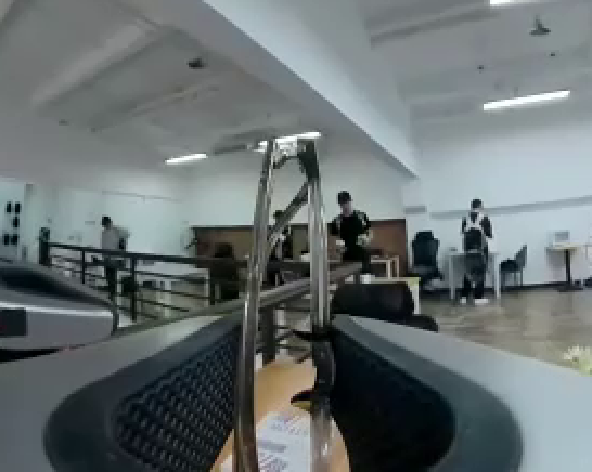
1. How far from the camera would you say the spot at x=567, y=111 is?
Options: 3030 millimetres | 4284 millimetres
4284 millimetres
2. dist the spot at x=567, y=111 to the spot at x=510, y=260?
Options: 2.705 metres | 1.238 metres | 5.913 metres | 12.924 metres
2.705 metres
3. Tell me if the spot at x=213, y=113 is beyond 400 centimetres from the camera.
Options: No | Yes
Yes
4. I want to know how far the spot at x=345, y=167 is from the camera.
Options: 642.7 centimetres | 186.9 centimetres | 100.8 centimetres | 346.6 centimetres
642.7 centimetres
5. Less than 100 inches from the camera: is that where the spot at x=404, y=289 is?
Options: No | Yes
Yes
